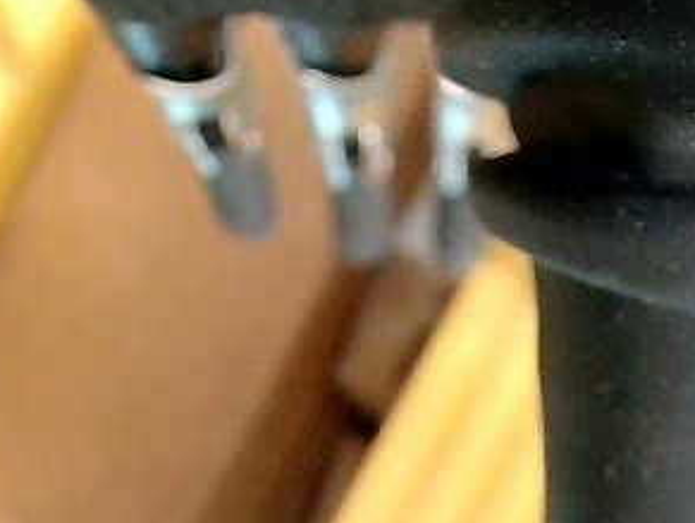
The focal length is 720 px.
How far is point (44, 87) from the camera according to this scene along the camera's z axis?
564mm

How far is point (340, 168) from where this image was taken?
154mm

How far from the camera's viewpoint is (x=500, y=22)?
0.198 ft

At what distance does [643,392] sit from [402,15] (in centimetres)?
6.0

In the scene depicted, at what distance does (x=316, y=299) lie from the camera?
1.258 feet

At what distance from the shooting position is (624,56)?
0.169ft

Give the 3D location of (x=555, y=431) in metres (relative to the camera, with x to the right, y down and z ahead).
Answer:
(0.018, 0.014, 0.060)

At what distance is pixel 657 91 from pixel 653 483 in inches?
1.09

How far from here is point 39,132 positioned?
548 mm

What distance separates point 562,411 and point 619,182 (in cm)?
1.9

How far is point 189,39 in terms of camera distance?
0.114 meters

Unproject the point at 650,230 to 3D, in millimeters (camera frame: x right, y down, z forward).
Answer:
(20, -2, 48)

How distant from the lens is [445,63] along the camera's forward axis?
0.234 feet

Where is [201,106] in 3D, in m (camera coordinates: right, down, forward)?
(-0.025, -0.025, 0.132)

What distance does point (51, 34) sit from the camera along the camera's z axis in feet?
1.859
